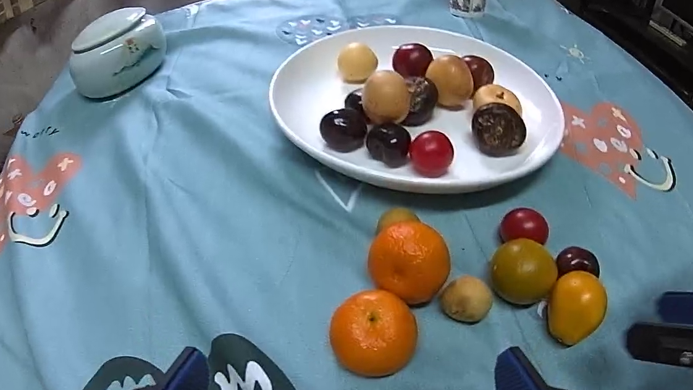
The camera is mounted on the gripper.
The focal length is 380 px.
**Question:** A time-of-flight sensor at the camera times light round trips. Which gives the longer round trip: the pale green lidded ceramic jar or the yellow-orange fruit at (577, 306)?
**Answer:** the pale green lidded ceramic jar

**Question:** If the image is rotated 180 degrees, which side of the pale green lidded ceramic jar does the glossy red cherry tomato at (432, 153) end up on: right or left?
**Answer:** left

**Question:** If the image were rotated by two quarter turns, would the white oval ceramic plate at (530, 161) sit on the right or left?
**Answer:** left

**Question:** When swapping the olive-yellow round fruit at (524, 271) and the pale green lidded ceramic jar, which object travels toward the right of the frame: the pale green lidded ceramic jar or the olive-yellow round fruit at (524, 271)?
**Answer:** the pale green lidded ceramic jar

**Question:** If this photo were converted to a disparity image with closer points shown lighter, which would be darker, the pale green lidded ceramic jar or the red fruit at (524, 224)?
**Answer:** the pale green lidded ceramic jar

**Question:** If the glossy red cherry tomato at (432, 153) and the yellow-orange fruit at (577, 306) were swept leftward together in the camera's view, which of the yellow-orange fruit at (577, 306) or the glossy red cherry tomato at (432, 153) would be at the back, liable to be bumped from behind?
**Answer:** the yellow-orange fruit

